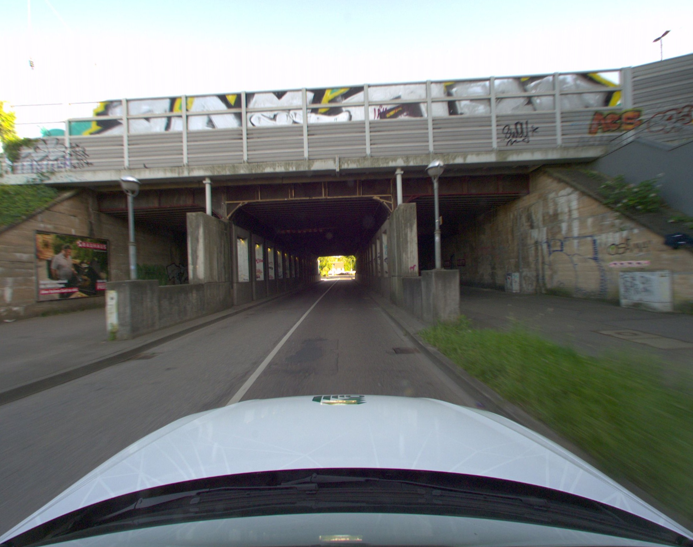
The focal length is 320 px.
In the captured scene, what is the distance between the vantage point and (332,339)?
24.2 ft

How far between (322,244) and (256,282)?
1678 cm

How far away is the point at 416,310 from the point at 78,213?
14.7 m

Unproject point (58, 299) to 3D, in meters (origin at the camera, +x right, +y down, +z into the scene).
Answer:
(-11.42, 1.02, 12.15)

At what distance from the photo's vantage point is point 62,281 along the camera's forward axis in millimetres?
12369

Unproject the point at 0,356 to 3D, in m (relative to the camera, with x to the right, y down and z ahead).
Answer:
(-6.95, 1.64, 6.11)

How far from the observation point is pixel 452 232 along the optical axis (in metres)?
23.8

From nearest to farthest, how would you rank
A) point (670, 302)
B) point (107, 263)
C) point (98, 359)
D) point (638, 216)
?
point (98, 359), point (670, 302), point (638, 216), point (107, 263)

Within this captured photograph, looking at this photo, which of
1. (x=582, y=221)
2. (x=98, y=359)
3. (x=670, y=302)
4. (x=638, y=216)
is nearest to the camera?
(x=98, y=359)

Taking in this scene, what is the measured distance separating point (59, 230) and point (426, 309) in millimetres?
14478

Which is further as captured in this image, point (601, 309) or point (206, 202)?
point (206, 202)

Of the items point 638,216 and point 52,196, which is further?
point 52,196

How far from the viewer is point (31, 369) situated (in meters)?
5.15

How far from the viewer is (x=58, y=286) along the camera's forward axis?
12.2 metres

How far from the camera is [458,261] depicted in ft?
79.1

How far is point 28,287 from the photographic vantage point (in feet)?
36.3

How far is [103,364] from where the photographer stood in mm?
5794

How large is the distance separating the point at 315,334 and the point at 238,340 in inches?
73.8

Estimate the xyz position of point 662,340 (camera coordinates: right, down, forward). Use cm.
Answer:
(542, 114, 570)

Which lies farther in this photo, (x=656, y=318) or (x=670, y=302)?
(x=670, y=302)

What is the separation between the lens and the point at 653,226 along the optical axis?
29.3ft

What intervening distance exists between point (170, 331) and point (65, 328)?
3.79 m

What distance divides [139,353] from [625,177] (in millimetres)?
15700
